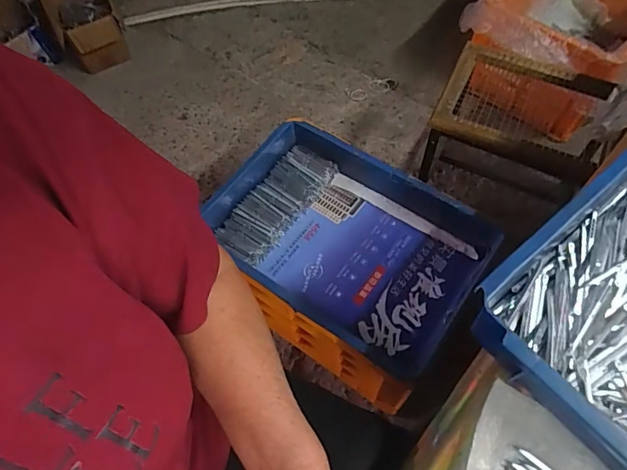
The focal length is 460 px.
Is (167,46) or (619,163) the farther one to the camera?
(167,46)

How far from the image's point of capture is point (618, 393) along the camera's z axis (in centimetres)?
37.9

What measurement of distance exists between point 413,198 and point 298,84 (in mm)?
636

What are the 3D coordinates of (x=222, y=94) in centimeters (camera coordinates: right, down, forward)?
(-24.1, -37.4, 122.3)

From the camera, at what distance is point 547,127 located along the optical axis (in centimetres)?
116.6

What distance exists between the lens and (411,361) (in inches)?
25.46

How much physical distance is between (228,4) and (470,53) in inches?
29.62

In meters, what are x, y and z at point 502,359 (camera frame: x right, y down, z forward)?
(0.173, 0.114, 0.420)

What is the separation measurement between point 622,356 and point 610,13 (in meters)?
1.16

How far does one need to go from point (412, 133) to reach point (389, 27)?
317 mm

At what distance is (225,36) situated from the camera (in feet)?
4.05

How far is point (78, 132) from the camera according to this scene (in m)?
0.22

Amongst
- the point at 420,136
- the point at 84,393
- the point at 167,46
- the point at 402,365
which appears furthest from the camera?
the point at 167,46

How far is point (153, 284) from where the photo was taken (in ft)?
0.92

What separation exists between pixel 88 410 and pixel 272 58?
119.2 centimetres

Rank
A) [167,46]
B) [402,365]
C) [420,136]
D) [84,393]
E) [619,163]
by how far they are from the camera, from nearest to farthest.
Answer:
[84,393], [619,163], [402,365], [420,136], [167,46]

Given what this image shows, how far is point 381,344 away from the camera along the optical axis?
69.3 cm

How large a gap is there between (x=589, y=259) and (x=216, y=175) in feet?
2.82

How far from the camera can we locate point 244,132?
1.17 meters

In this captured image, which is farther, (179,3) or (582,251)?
(179,3)

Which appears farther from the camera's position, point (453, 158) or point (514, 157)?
point (453, 158)

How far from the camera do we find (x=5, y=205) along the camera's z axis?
0.601 ft

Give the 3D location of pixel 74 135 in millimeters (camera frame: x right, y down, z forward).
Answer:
(-113, -47, 217)
